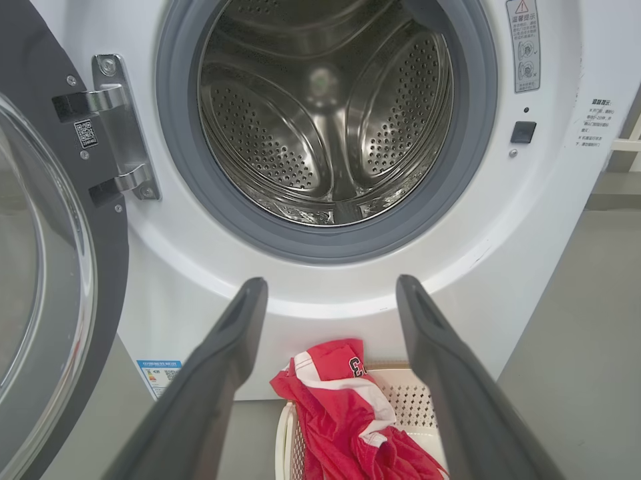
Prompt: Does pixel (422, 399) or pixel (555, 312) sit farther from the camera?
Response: pixel (555, 312)

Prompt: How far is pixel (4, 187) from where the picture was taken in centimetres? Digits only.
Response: 21.2

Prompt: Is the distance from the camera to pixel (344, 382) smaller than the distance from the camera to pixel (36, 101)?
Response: No.

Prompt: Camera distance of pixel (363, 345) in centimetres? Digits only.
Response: 49.3

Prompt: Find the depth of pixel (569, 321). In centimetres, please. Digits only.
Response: 76.3

